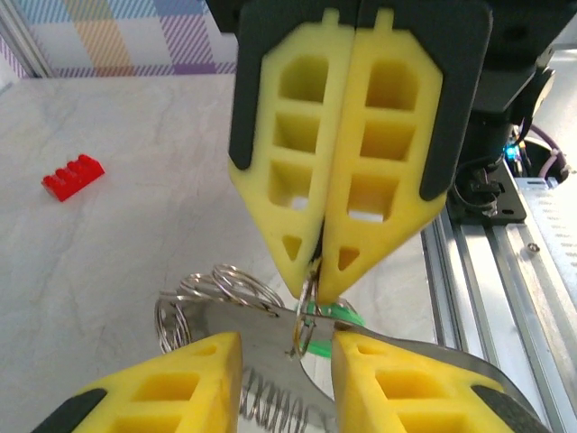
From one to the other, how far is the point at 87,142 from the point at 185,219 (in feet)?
0.800

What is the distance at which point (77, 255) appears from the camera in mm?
366

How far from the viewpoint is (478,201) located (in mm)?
350

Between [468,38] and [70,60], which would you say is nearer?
[468,38]

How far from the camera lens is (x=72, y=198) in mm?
428

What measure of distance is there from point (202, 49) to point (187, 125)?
0.249 metres

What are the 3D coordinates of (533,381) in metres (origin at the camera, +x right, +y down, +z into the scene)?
(0.178, 0.117, 0.250)

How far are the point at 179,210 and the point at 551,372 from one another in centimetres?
36.2

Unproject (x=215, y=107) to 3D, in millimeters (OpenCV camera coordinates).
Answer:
(-104, -170, 546)

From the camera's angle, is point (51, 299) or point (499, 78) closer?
point (499, 78)

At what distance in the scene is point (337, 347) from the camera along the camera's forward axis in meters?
0.083

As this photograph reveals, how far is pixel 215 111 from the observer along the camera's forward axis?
1.771 ft

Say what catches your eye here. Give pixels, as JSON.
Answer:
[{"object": "flat silver metal blade", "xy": [257, 336]}]

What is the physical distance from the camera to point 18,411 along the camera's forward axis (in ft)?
0.871

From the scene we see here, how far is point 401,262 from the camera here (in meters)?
0.327

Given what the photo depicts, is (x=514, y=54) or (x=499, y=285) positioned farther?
(x=499, y=285)

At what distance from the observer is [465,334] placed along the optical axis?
0.278 m

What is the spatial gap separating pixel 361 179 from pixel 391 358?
3.9 cm
